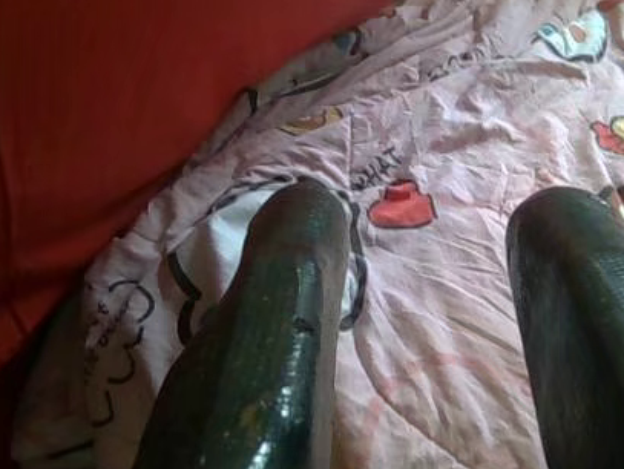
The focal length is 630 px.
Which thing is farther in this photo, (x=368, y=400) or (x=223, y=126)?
(x=223, y=126)

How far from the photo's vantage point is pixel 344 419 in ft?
1.424

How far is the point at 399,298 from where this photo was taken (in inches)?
20.03

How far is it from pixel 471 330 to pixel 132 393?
27.2 cm

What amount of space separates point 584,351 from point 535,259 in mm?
23

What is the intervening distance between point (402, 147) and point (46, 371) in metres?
0.398

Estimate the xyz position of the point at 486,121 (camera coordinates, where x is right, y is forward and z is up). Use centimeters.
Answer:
(19.2, 66.1, 12.3)

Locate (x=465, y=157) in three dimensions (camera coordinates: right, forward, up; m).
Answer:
(0.160, 0.633, 0.080)

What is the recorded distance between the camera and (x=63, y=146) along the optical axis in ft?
1.338

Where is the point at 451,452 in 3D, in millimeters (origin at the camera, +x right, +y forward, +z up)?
(94, 416, -146)

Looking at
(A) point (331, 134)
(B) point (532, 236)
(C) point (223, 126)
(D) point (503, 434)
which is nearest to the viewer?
(B) point (532, 236)

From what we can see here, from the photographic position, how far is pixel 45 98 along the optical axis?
362 mm

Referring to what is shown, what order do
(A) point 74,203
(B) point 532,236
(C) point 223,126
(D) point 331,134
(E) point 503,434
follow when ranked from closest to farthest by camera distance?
1. (B) point 532,236
2. (E) point 503,434
3. (A) point 74,203
4. (D) point 331,134
5. (C) point 223,126

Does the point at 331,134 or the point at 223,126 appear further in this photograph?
the point at 223,126

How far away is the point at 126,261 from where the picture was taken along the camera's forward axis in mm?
594

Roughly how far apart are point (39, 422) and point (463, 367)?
0.402 m

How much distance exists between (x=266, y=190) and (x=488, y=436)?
0.293m

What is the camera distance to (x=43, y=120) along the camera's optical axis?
0.375 meters

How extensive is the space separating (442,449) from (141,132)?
1.059 ft

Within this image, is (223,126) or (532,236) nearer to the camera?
(532,236)

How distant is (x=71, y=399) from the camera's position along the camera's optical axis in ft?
1.970

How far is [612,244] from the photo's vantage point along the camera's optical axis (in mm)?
74

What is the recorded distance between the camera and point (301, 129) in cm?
68.8
